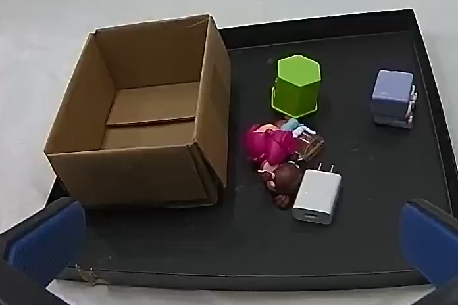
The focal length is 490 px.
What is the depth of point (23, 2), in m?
0.937
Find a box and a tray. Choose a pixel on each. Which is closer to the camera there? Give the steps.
Box: pixel (141, 120), depth ≈ 57.0 cm
Tray: pixel (232, 245), depth ≈ 44.4 cm
Compare the depths: 44.4 < 57.0
Closer to the camera: tray
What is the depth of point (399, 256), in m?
0.399
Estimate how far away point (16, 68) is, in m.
0.759
